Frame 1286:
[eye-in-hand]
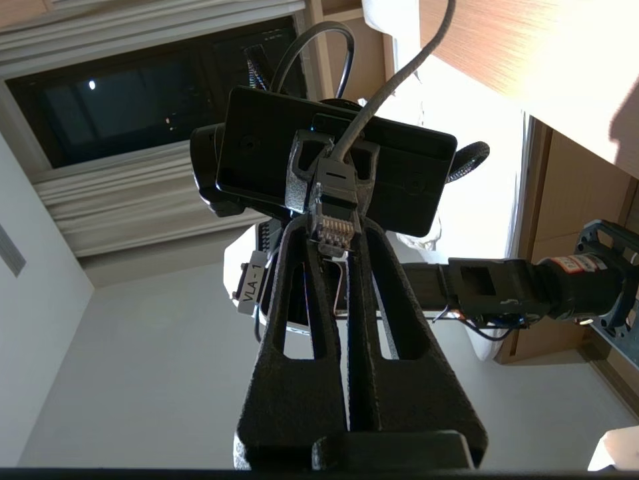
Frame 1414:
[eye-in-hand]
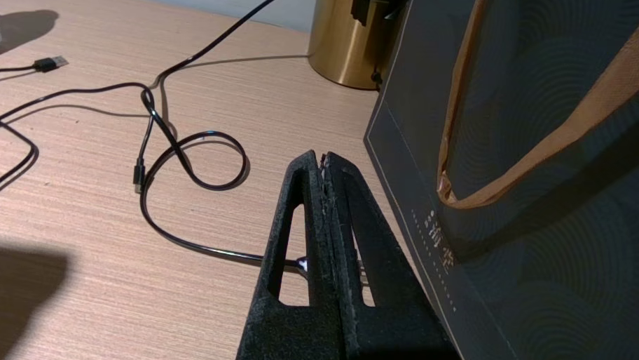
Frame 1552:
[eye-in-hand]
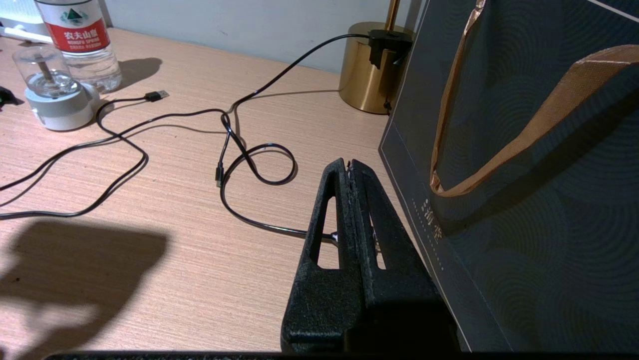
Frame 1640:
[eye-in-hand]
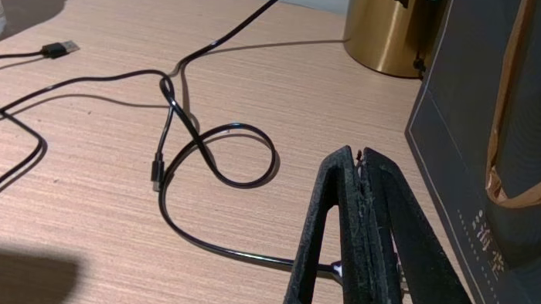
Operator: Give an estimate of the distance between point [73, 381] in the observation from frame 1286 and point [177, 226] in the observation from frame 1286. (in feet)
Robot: 3.7
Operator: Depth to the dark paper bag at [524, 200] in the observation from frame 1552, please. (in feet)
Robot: 0.7
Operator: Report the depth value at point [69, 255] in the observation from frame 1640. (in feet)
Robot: 1.1
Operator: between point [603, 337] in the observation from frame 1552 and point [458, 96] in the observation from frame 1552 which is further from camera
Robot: point [458, 96] in the observation from frame 1552
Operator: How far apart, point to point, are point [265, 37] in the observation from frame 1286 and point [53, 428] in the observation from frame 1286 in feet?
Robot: 7.9
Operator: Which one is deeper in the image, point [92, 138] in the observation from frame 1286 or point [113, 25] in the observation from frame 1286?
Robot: point [92, 138] in the observation from frame 1286
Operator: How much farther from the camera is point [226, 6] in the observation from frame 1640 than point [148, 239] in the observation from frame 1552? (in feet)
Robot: 1.0
